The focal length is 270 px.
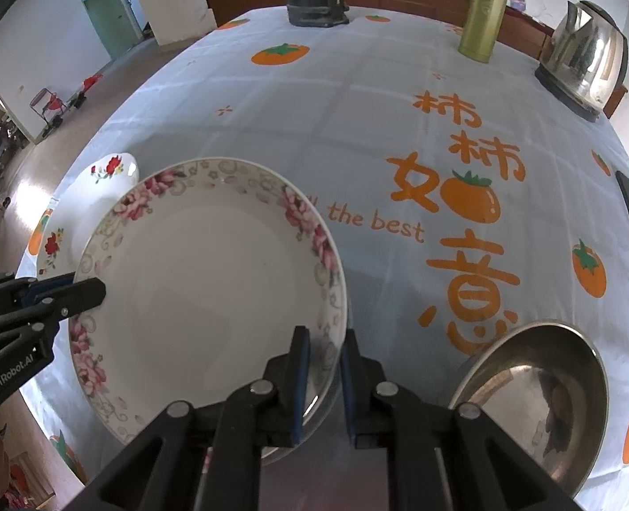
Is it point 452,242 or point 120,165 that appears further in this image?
point 120,165

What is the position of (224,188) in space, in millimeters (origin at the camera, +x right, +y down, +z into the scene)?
(-56, -42, 160)

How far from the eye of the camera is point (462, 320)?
6.21 inches

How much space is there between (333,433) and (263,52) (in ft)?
1.615

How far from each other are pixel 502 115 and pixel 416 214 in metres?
0.216

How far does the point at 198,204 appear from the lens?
163 millimetres

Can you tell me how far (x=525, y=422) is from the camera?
0.109m

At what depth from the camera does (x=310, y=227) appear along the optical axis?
0.445 feet

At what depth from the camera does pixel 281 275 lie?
0.147 metres

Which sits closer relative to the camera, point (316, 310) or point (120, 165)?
point (316, 310)

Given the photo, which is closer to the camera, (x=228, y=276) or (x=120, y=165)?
(x=228, y=276)

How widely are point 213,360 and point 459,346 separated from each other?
152mm

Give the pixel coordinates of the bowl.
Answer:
[533,399]

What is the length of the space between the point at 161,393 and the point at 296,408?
11.3 centimetres

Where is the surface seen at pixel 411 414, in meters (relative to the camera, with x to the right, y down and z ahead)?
(0.026, 0.043, 0.061)

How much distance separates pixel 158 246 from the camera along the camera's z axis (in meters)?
0.159

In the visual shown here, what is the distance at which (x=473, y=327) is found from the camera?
0.155m

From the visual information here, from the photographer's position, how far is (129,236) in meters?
0.156
